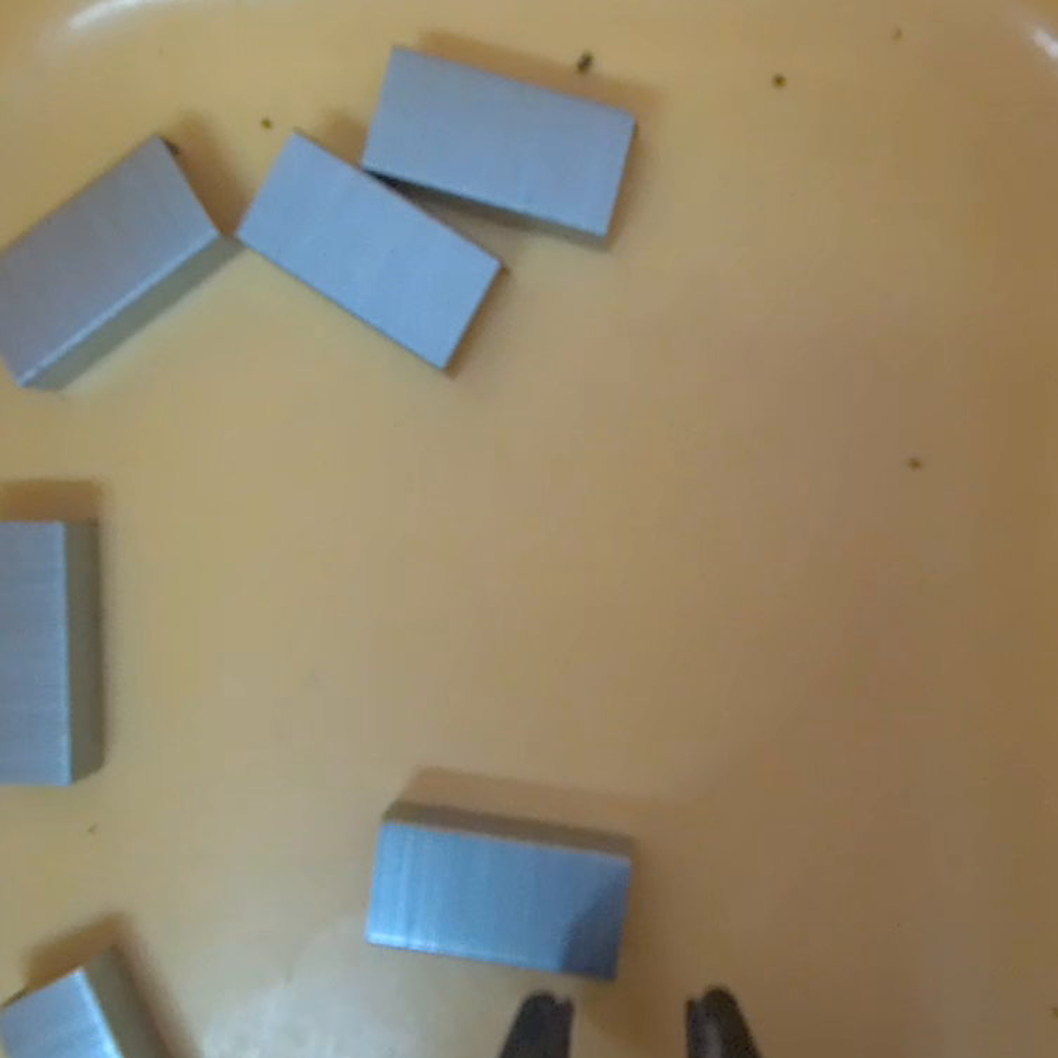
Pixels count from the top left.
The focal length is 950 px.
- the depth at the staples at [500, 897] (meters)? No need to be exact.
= 0.10
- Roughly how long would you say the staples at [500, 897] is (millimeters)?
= 27
